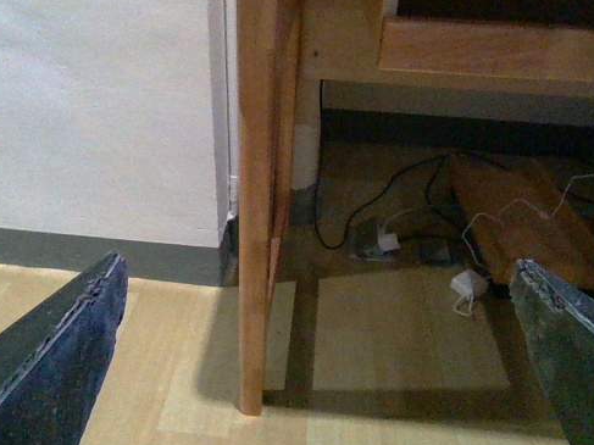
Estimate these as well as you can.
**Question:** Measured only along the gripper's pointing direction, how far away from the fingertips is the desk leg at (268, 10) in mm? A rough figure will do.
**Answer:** 386 mm

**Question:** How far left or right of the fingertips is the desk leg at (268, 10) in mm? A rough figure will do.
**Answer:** 14 mm to the left

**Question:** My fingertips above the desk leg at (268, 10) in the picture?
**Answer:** no

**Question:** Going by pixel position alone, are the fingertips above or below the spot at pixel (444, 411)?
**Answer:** above

